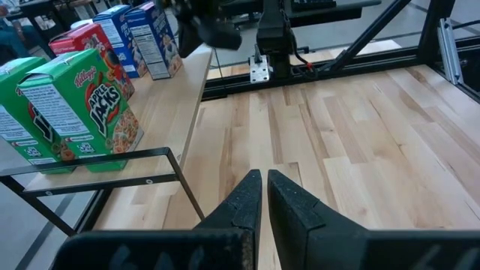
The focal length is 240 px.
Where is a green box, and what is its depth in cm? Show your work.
Location: (77, 98)
Opposite edges: (53, 128), (119, 86)
Size in the image = √((119 − 53)² + (128 − 86)²) = 78 px
Physical size ≈ 8.2 cm
Depth = focal length × physical size / size in the image = 240 × 8.2 / 78 = 25.2 cm
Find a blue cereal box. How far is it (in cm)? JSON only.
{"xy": [147, 22], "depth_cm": 42.5}
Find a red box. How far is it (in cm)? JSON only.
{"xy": [84, 37], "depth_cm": 34.2}
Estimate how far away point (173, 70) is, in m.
0.488
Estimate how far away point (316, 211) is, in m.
0.067
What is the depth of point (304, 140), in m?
0.480
